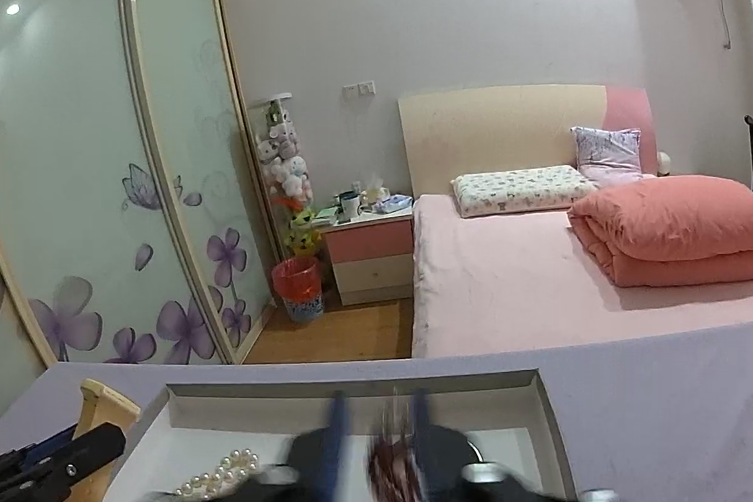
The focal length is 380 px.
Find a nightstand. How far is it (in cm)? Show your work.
Pixel: (371, 250)
Edge pixels: (364, 213), (375, 301)
Apparent size = √((375 − 364)² + (301 − 213)²) = 89 px
Actual size ≈ 46.7 cm
Depth = focal length × actual size / apparent size = 380 × 46.7 / 89 = 199.4 cm
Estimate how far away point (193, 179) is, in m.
1.490
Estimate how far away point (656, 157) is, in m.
1.649
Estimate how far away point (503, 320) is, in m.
0.923
